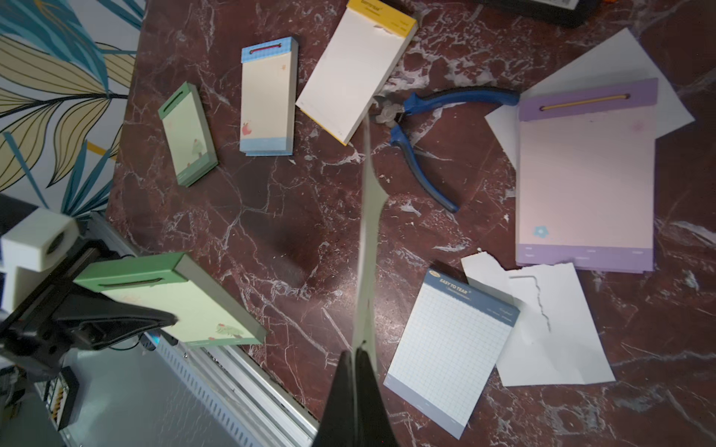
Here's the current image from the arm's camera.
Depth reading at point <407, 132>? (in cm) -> 29.7cm
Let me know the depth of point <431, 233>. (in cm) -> 28.8cm
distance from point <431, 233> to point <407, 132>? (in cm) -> 11.4cm
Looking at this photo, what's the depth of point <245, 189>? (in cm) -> 40.5cm
